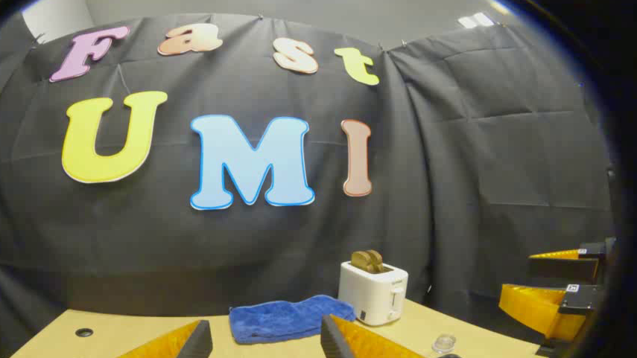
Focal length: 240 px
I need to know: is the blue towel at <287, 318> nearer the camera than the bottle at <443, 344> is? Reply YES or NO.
NO.

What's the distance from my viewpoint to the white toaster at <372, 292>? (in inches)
~22 inches.

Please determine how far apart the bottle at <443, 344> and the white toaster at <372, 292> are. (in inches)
~11 inches.

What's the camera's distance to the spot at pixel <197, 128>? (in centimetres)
~64 centimetres.

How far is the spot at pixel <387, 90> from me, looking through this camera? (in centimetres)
~107 centimetres.

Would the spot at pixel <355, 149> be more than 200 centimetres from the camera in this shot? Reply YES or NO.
NO.

